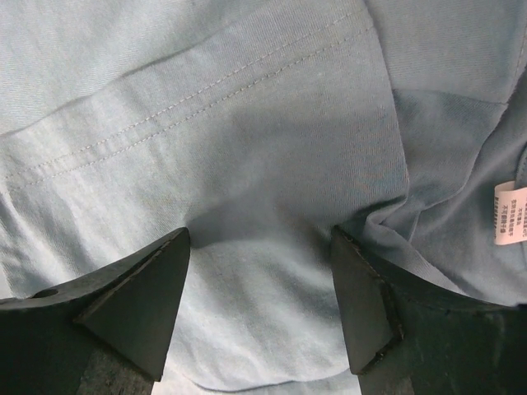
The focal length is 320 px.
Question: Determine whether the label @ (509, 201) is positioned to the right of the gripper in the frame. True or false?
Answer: True.

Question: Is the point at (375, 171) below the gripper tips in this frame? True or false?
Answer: False.

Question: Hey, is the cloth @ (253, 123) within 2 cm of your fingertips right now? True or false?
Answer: False.

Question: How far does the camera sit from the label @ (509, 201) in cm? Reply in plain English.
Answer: Along the camera's viewing axis, the label @ (509, 201) is 13.0 cm out.

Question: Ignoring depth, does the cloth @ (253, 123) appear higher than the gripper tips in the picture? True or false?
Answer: True.

